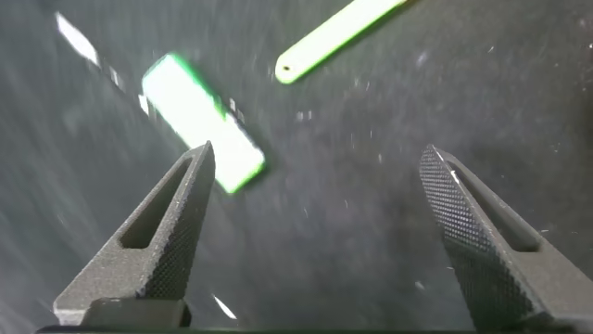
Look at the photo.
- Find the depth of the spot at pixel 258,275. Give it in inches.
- Depth: 8.2 inches.
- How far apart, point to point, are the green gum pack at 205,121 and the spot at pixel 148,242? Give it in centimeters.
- About 9.8 centimeters.
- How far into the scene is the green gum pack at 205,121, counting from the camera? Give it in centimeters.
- Close to 17.3 centimeters.
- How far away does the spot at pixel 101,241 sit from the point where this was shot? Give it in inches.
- Somewhere near 8.7 inches.
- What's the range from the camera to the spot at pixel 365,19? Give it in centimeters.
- 15.7 centimeters from the camera.
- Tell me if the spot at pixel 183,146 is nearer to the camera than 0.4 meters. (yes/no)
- yes
